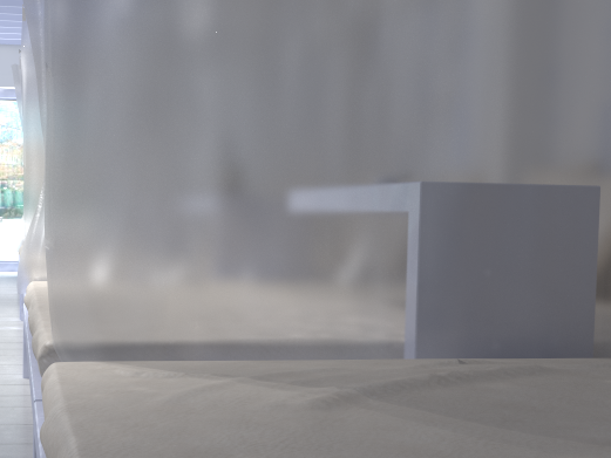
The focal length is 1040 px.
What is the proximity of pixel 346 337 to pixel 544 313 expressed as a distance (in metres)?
0.44

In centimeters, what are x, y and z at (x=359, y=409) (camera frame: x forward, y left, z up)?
(143, -7, -25)

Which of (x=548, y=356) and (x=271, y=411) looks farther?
(x=548, y=356)

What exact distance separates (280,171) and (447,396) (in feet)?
2.25

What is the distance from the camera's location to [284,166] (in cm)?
209

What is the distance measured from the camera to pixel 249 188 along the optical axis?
6.78ft

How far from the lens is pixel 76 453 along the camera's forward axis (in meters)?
1.14

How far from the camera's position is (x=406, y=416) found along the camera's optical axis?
1.41 m

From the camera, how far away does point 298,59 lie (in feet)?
6.95

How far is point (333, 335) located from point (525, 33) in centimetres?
75

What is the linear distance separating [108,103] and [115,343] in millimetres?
471

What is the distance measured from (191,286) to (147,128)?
12.8 inches

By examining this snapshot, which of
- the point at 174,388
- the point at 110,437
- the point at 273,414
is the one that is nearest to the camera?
the point at 110,437

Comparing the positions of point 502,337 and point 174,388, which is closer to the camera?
point 174,388

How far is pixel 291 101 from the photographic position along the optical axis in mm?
2101

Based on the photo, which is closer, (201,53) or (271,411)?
(271,411)

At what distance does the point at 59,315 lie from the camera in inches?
77.0

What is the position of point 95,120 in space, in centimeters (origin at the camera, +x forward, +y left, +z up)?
(202, 41, 21)

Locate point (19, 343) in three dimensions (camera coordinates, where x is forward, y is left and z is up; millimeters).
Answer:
(5114, 1441, -578)

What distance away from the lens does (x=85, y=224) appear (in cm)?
201

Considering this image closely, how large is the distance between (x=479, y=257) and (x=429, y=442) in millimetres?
997

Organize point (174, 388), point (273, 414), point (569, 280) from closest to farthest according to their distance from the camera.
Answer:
1. point (273, 414)
2. point (174, 388)
3. point (569, 280)

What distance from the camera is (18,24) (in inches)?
393
